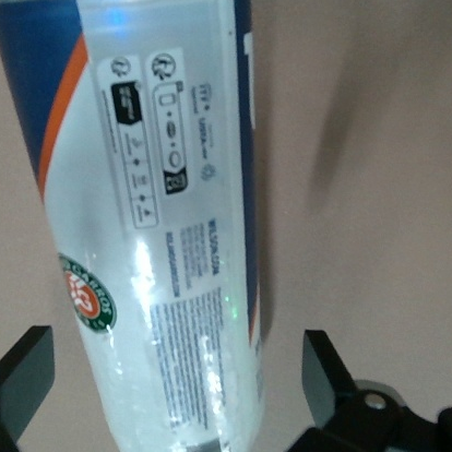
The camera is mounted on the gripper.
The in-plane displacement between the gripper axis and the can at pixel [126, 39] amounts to 0.7 centimeters left and 10.3 centimeters up.
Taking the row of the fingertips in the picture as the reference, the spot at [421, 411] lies below it.
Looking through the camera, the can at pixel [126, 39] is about 9.5 centimeters away.
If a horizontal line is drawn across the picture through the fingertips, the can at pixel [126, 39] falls above it.
